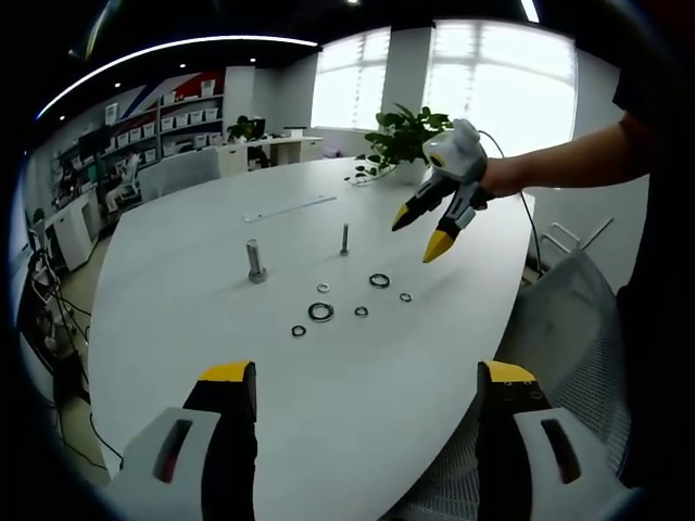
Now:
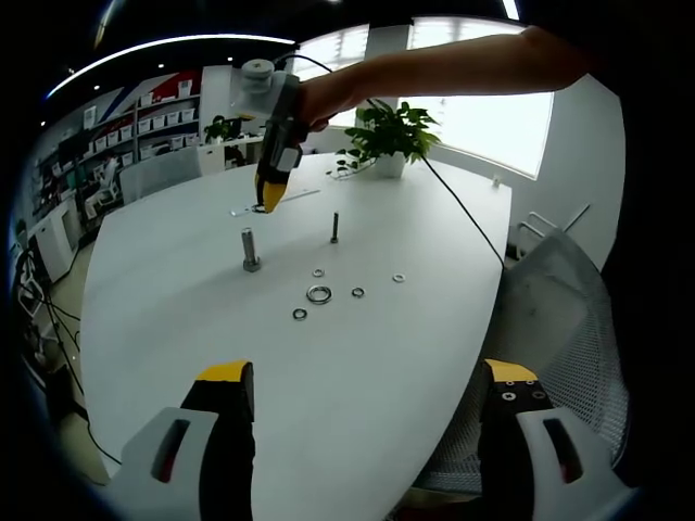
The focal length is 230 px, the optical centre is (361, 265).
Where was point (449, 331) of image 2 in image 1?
[452, 358]
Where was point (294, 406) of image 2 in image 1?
[282, 424]
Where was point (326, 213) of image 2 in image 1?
[339, 222]
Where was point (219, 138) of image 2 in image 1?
[243, 138]
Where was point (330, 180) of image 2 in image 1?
[348, 186]
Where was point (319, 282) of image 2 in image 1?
[323, 298]
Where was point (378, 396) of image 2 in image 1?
[367, 423]
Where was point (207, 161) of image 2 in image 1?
[230, 161]
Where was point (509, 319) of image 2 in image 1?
[519, 346]
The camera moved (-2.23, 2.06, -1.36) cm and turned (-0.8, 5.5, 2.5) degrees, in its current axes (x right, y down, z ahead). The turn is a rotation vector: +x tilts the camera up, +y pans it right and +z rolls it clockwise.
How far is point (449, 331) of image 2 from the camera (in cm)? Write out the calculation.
Match in image 1: (452, 358)
Lens distortion: too large to triangulate
Estimated depth ≈ 28.3 cm
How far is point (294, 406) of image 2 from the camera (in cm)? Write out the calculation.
Match in image 1: (282, 424)
Lens distortion: too large to triangulate
Estimated depth ≈ 18.1 cm
